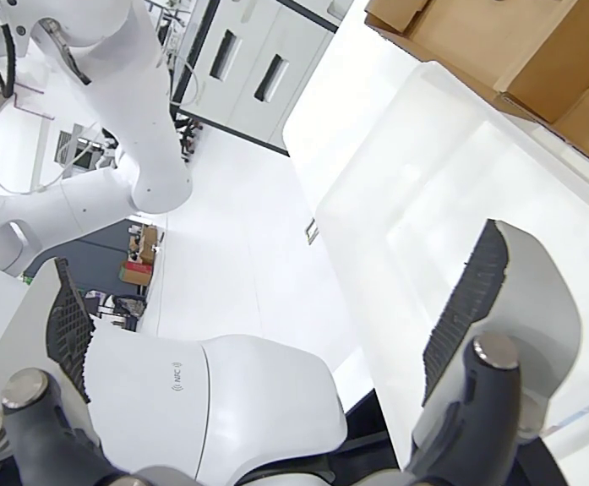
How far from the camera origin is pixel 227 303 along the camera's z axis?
302.8 centimetres

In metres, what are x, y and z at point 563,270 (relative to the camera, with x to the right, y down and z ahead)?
(0.203, 0.021, 0.308)

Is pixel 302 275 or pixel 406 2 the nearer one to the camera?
pixel 406 2

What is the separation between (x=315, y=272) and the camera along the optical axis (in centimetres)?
203.4

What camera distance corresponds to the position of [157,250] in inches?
193.27

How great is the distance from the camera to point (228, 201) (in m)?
3.58

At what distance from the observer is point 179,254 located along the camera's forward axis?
14.192ft

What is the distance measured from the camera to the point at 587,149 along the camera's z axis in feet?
1.02

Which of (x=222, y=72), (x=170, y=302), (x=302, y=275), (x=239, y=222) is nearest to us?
(x=222, y=72)

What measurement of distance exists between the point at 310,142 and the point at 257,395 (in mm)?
485

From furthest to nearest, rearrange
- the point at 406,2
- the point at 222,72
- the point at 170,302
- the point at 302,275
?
the point at 170,302, the point at 302,275, the point at 222,72, the point at 406,2

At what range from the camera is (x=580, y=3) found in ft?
0.91

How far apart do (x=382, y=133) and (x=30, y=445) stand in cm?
39.3

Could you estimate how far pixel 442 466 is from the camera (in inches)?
2.50

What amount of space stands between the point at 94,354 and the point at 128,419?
0.281ft

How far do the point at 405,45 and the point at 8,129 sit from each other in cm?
658.2

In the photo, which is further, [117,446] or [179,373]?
[179,373]

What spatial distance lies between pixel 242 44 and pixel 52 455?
1.03 metres

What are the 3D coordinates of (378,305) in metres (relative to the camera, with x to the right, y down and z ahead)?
(0.078, 0.061, 0.400)

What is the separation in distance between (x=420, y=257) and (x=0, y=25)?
443mm

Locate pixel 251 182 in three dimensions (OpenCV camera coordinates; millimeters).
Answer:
(-375, -473, 3184)

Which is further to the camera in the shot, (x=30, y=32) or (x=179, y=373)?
(x=179, y=373)

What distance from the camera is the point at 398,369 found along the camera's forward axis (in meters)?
0.35
